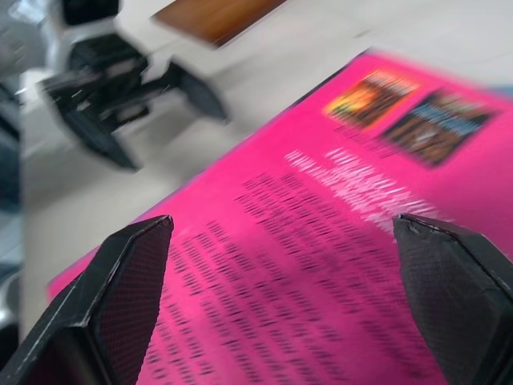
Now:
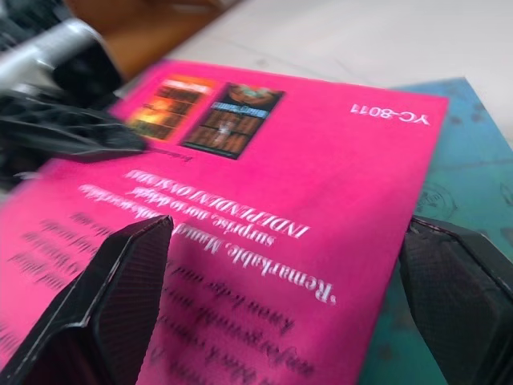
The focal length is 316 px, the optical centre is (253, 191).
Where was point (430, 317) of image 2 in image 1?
on the gripper
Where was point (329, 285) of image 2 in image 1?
hidden
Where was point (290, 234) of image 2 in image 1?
hidden
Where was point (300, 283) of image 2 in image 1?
hidden
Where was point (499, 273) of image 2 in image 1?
on the gripper
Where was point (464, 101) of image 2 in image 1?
out of view
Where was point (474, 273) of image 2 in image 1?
on the gripper
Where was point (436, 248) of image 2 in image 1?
on the gripper
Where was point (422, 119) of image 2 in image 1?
out of view
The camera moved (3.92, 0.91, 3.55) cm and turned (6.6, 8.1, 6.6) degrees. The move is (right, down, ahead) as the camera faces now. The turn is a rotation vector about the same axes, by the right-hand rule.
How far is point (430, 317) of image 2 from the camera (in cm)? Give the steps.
Same point in image 1: it moves with the camera, so can't triangulate
Depth ≈ 7.7 cm
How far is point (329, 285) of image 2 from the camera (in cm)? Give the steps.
Same point in image 1: hidden, so can't triangulate
Depth ≈ 8.8 cm
